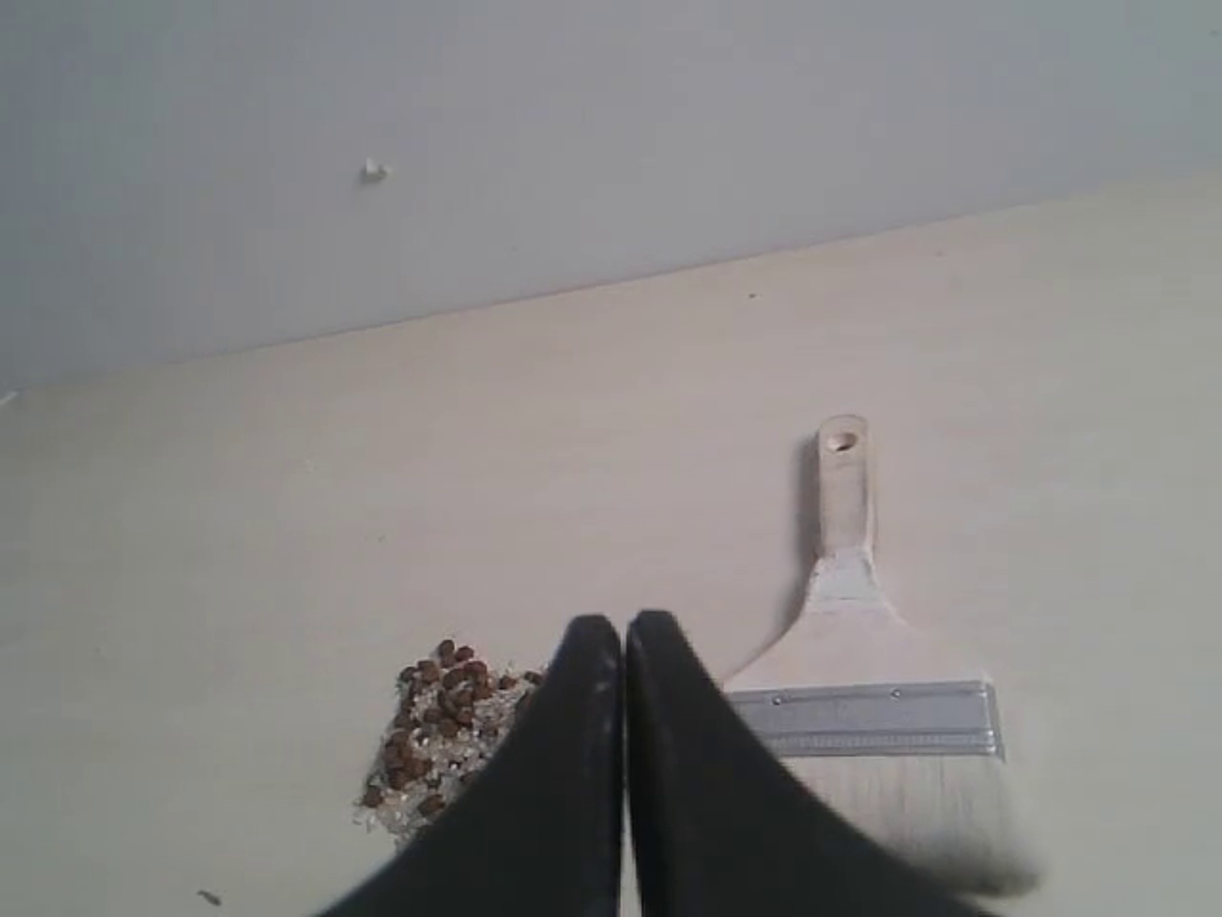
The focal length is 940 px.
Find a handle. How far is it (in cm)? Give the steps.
Location: (846, 511)
Edges: (817, 486), (867, 485)
Apparent size = sqrt((867 - 817)^2 + (486 - 485)^2) = 50 px
Physical size: about 2.2 cm
Distance from the camera = focal length * physical size / apparent size = 940 * 2.2 / 50 = 41.4 cm
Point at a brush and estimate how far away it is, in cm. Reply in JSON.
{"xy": [871, 711], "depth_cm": 33.1}
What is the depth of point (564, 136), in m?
0.659
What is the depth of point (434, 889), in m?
0.064
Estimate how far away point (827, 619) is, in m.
0.371
